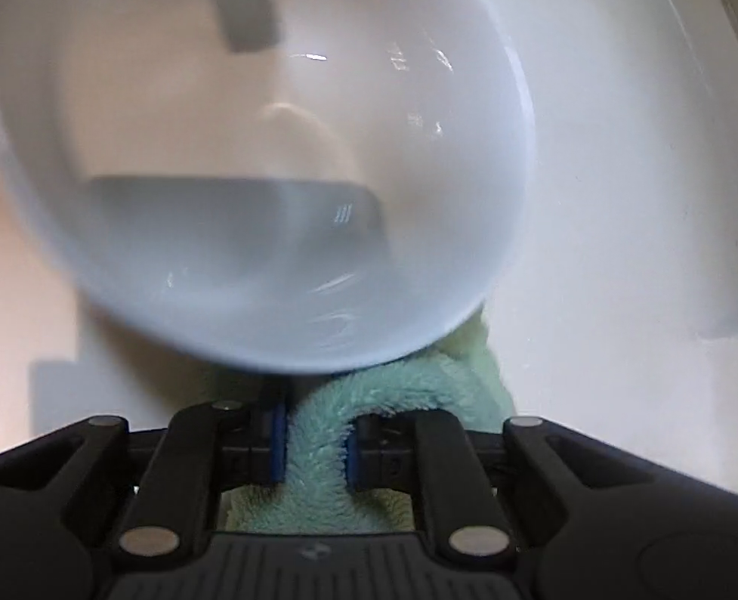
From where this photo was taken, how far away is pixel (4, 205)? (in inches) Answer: roughly 5.7 in
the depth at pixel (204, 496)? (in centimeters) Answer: roughly 6.8 cm
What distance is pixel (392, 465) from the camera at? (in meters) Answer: roughly 0.094 m
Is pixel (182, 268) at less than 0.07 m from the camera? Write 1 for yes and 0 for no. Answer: 0
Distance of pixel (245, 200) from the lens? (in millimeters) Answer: roughly 182 mm
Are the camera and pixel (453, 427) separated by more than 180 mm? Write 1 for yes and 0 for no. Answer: 0
